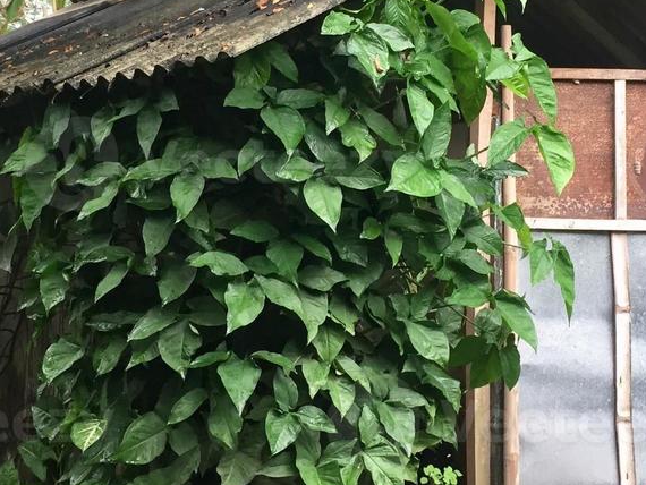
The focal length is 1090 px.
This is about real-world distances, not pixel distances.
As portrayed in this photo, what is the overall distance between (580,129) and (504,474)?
1.46 metres

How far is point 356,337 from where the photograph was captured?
11.6 feet

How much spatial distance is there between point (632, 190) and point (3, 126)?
8.60 ft

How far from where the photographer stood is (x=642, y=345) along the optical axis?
15.0 feet

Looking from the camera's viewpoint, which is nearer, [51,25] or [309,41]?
[309,41]

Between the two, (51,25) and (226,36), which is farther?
(51,25)

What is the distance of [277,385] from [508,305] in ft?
2.95

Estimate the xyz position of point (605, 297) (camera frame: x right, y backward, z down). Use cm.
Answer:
(119, -453, 23)

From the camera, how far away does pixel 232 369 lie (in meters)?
3.22

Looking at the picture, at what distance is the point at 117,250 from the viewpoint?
11.0 ft

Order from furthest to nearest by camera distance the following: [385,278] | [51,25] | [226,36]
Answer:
[51,25]
[385,278]
[226,36]

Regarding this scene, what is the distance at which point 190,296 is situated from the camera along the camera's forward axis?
3.42 meters

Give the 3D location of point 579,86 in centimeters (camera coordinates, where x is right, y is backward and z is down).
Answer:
(109, -458, -66)

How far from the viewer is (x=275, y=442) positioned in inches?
124

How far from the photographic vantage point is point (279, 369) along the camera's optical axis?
10.9 ft

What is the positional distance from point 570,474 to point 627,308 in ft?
2.37

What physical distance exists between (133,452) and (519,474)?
1.80 metres

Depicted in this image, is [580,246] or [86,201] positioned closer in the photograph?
[86,201]

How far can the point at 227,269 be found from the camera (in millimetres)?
3204

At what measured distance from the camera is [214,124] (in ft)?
11.5

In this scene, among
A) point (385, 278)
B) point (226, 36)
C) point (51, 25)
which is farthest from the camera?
point (51, 25)

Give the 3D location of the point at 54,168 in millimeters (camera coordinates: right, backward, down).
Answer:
(-888, -3632, -248)

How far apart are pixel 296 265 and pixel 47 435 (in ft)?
3.57
